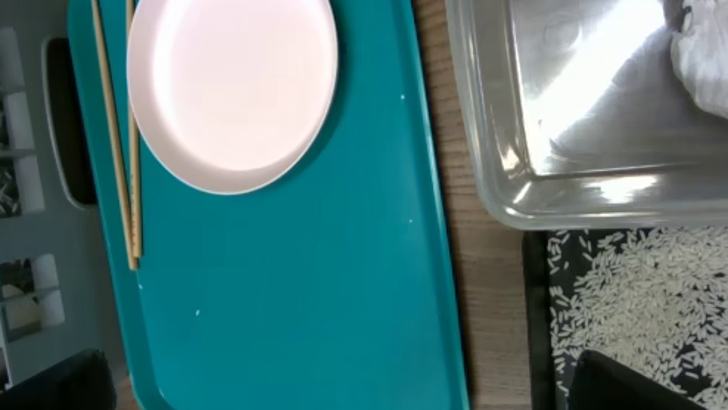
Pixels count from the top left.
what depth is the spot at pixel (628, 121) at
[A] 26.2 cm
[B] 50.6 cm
[A] 26.2 cm
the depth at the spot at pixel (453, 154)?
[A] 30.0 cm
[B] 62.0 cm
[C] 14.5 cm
[A] 30.0 cm
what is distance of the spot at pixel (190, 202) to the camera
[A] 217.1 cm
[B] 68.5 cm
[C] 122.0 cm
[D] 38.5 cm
[D] 38.5 cm
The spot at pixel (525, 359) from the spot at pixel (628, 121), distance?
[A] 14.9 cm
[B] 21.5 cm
[A] 14.9 cm
